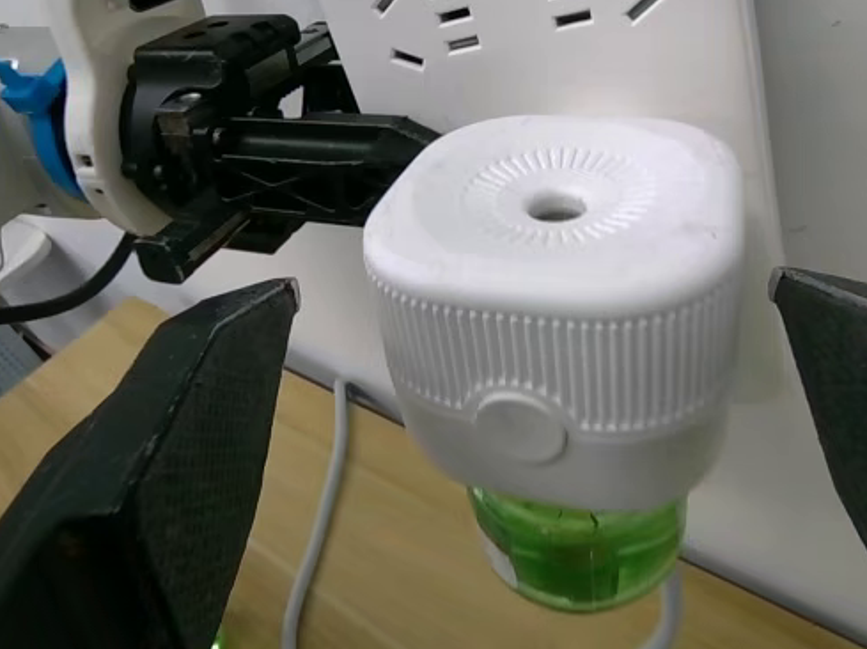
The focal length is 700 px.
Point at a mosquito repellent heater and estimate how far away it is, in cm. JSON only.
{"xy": [557, 314], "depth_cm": 8.8}
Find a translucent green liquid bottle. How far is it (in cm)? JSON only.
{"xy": [575, 554], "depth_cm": 12.4}
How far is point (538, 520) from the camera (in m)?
0.119
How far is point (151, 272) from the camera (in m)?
0.171
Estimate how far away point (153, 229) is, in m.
0.196
